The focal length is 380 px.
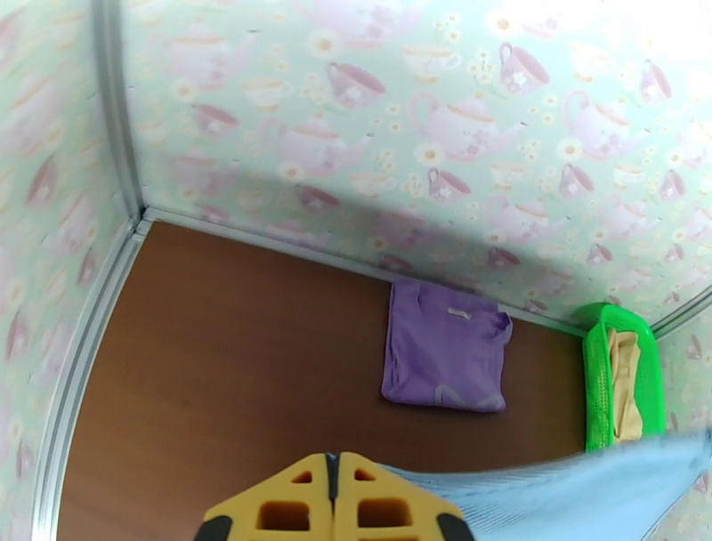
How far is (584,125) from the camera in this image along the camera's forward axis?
344 millimetres

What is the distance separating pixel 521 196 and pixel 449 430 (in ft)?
1.179

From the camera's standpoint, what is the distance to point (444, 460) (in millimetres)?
496

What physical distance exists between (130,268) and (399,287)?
425 mm

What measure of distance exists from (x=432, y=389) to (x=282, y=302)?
25.4 cm

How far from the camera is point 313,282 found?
0.584 metres

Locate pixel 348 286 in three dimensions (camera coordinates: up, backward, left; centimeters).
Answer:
(-0.8, -59.6, -1.3)

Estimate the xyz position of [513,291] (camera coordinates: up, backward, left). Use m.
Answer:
(-0.020, -0.654, -0.329)

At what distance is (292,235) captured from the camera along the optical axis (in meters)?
0.615

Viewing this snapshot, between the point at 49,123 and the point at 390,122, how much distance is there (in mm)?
402

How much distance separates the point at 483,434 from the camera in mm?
530

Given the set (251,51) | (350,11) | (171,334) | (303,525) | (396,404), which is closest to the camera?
(303,525)

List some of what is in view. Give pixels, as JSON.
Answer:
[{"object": "bright green plastic mesh basket", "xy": [596, 383]}]

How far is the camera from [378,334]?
0.570m

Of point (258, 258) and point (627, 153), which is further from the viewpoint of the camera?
point (258, 258)

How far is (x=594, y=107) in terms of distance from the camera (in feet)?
1.049

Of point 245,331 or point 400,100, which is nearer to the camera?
point 400,100

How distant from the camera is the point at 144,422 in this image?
416 millimetres
